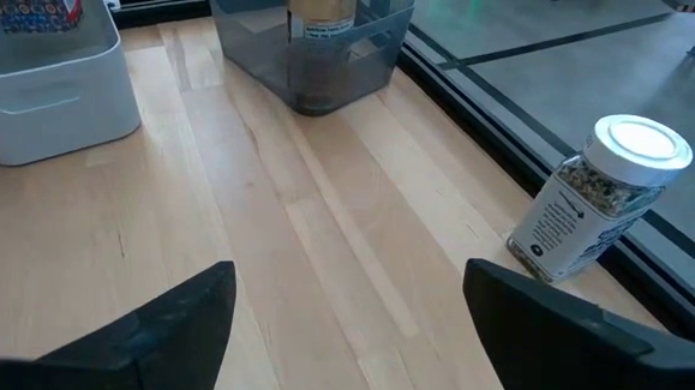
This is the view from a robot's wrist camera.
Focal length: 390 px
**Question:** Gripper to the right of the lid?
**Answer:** no

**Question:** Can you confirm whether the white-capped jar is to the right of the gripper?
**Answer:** yes

